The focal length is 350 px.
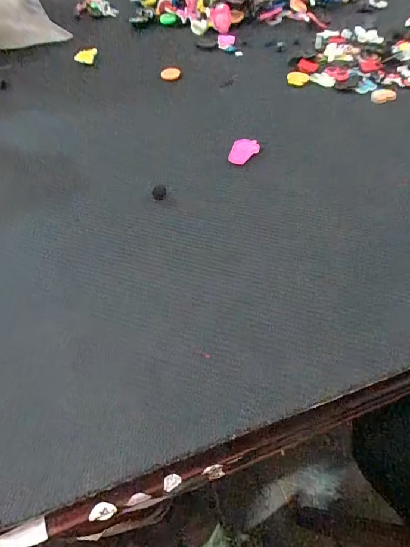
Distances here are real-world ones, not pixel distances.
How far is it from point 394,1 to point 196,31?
284 millimetres

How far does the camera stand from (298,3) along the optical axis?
1.643 feet

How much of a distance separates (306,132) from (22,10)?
39.0 cm

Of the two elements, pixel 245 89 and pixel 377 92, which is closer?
pixel 377 92

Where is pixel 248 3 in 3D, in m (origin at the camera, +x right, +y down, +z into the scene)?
(0.061, -0.378, 0.488)

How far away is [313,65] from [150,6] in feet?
1.028

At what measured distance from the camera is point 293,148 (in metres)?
0.438

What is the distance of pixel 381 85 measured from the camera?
0.363 metres

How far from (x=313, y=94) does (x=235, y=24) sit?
184 mm

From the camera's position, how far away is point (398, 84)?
360 mm

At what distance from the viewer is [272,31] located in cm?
47.2

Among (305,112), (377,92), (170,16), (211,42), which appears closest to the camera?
(377,92)

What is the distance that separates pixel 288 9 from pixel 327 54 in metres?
0.149

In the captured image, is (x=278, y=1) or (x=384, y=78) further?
(x=278, y=1)

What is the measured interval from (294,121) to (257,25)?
18.1 cm

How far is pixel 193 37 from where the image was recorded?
0.463 metres

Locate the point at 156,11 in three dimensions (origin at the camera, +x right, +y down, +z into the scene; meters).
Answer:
(-0.073, -0.395, 0.525)

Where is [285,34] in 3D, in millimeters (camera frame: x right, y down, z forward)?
(103, -308, 449)

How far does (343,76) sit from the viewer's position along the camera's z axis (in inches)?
14.68

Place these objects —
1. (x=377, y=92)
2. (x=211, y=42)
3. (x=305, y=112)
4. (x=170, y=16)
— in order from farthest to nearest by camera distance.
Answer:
(x=170, y=16), (x=211, y=42), (x=305, y=112), (x=377, y=92)

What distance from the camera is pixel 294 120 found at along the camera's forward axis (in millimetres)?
402

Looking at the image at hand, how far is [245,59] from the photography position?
0.420 meters

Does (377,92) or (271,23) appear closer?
(377,92)
